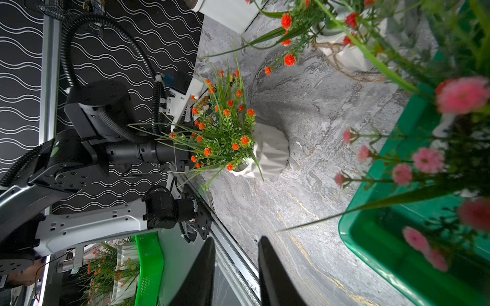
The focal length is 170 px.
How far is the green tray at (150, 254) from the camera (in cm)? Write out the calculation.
True size ≈ 8.4 cm
Edge pixels: (140, 269), (162, 269)
Apparent size = 162 − 140 = 22 px
Distance = focal length × true size ÷ apparent size = 170 × 8.4 ÷ 22 = 64.9 cm
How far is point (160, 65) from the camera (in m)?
0.62
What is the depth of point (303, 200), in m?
0.27
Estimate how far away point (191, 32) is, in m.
0.65
